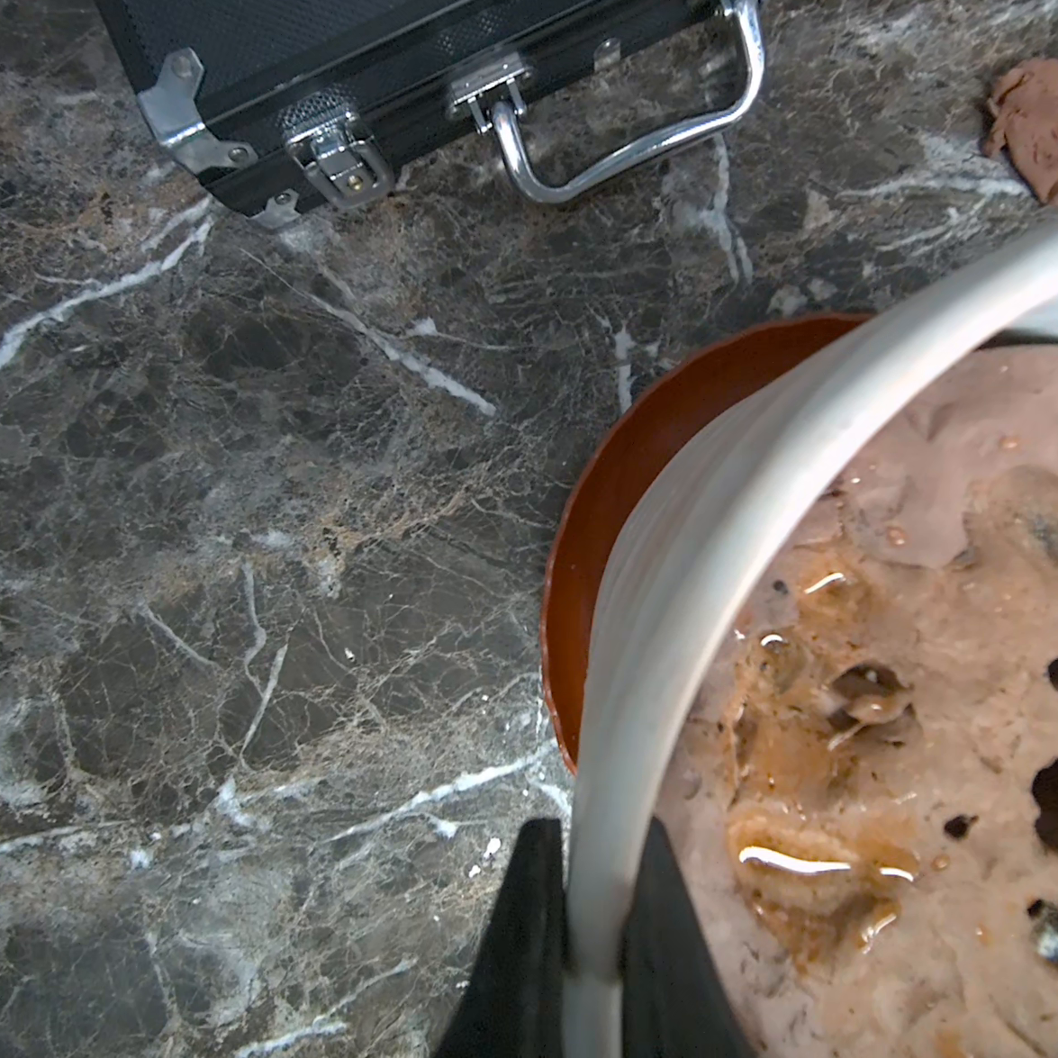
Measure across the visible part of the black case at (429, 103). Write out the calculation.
Real size ~ 20.1 cm
Edge pixels: (137, 103), (753, 103)
Size in pixels = 753 - 137 = 616 px
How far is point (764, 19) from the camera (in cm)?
23.7
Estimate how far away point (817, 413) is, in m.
0.068
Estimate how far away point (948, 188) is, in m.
0.240
